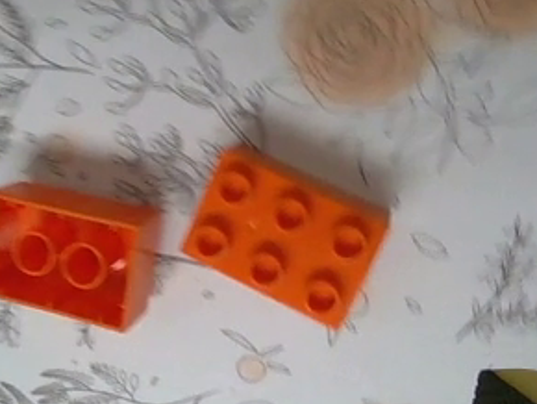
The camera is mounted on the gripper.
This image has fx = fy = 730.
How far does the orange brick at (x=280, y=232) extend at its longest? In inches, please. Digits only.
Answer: 2
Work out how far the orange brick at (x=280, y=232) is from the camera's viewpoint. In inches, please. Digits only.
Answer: 7
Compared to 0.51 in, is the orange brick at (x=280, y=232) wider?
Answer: Yep.
